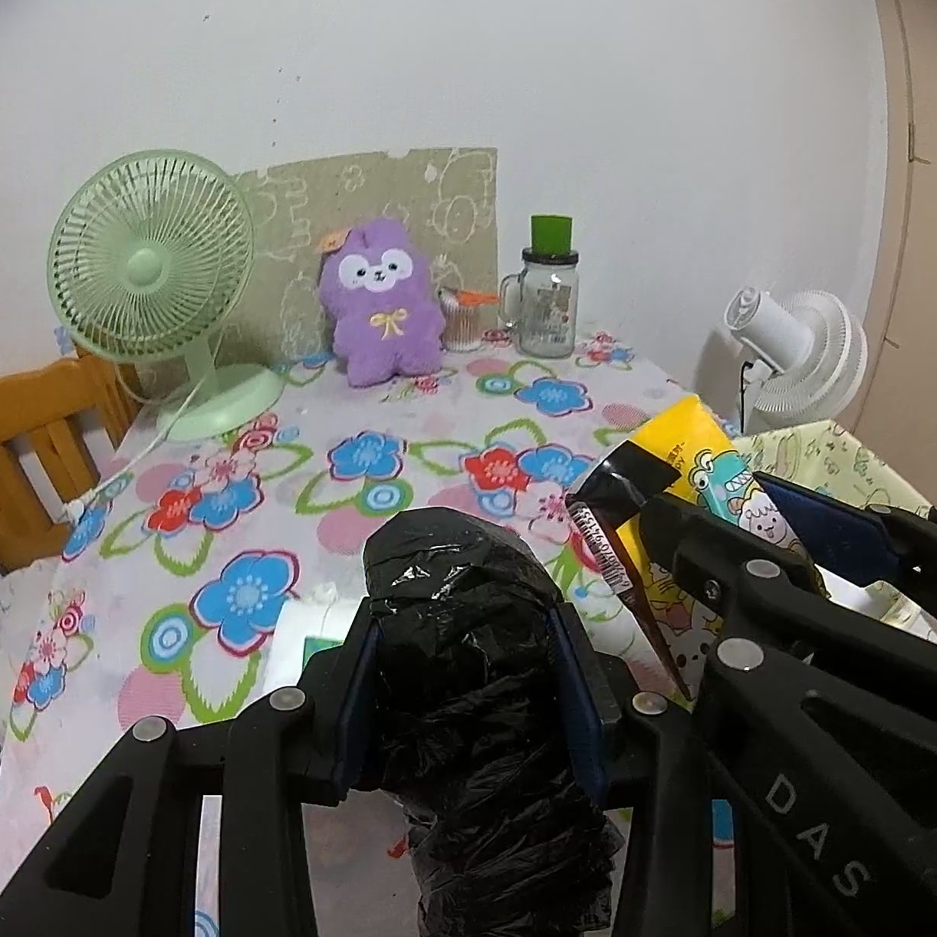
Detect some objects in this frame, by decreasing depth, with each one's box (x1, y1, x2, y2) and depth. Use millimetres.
- white electric fan: [725, 288, 867, 429]; 648 mm
- small clear container: [439, 288, 498, 352]; 588 mm
- glass mason jar mug: [499, 248, 579, 358]; 559 mm
- purple plush toy: [320, 218, 444, 387]; 518 mm
- green electric fan: [48, 150, 284, 441]; 313 mm
- floral storage basket: [733, 421, 931, 634]; 294 mm

